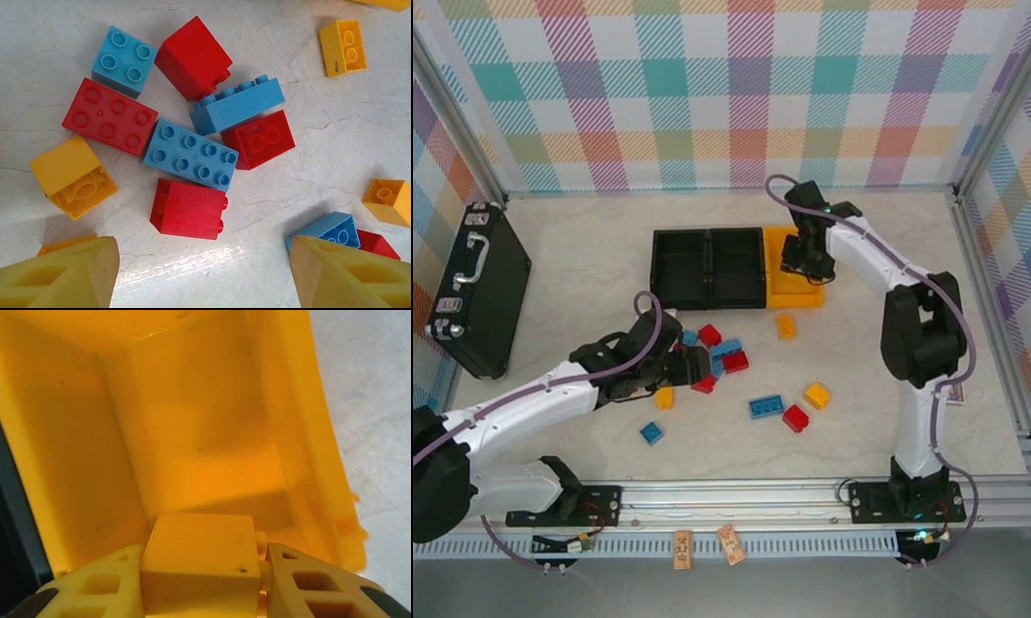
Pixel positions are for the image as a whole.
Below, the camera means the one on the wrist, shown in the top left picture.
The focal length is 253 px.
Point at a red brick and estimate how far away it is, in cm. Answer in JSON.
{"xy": [189, 208], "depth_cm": 15.6}
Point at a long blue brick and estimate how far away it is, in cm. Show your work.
Pixel: (191, 154)
Endpoints: (149, 140), (234, 170)
Span in pixels = √((234 − 149)² + (170 − 140)²) = 90 px
Physical span ≈ 6.4 cm
Distance from the camera = focal length × physical span ÷ span in pixels = 253 × 6.4 ÷ 90 = 18.0 cm
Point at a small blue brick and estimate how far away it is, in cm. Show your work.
Pixel: (328, 227)
Endpoints: (295, 233), (356, 229)
Span in pixels = √((356 − 295)² + (233 − 229)²) = 61 px
Physical span ≈ 5.6 cm
Distance from the camera = focal length × physical span ÷ span in pixels = 253 × 5.6 ÷ 61 = 23.2 cm
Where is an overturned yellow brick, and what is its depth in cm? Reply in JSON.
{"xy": [73, 176], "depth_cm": 13.2}
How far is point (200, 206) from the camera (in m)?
0.158
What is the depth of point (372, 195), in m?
0.264
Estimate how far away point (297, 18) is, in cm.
23.7
